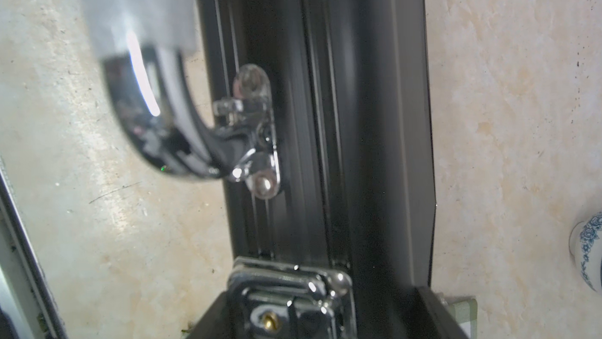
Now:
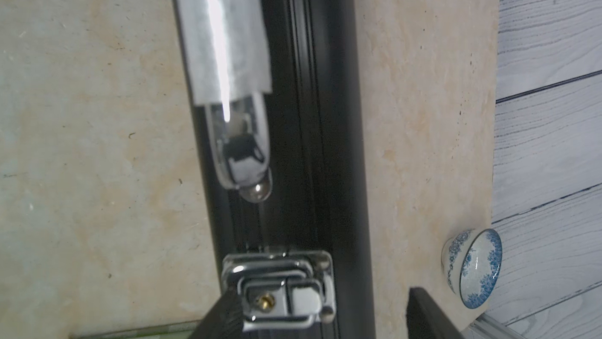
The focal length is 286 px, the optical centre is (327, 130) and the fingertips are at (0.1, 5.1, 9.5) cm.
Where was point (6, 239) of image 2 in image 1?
[131, 240]
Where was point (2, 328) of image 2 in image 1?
[138, 315]
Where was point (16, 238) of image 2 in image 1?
[138, 239]
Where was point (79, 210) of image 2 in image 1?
[181, 213]
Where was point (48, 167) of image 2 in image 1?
[153, 176]
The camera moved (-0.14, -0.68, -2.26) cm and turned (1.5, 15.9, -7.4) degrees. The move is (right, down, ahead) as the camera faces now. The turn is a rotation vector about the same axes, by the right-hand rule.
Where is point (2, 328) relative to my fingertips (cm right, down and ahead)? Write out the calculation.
Same point in image 1: (138, 315)
Lens distortion: small, but non-square pixels can throw off triangulation
Estimated depth ≈ 20.1 cm
Right of the camera ≈ -23.0 cm
Down from the camera ≈ 12.9 cm
From the fingertips = (right, down, depth) − fingertips = (-23.0, 12.9, 20.1) − (0.1, 5.1, 9.5) = (-23.1, 7.8, 10.6) cm
Would closing now pinch that exact spot? no
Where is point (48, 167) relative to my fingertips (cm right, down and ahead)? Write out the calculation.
Same point in image 1: (153, 176)
Lens distortion: small
Corrected for the turn = (153, 176) rotated by (-1.5, -15.9, 7.4) degrees = (10, 162)
Disparity in x = 10 − 48 = -38 px
Pixels from centre = 10 − 327 = -317 px
Depth = (focal length × move right − pixels from centre × move ahead) ÷ disparity = (286 × (-0.14) − (-317) × (-2.26)) ÷ (-38) = (-40.04 − 716.42) ÷ (-38) = -756.46 ÷ (-38) = 19.9 cm
Right of the camera ≈ -19.4 cm
Down from the camera ≈ 2.3 cm
From the fingertips = (right, down, depth) − fingertips = (-19.4, 2.3, 19.9) − (0.1, 5.1, 9.5) = (-19.5, -2.8, 10.4) cm
Would closing now pinch that exact spot? no
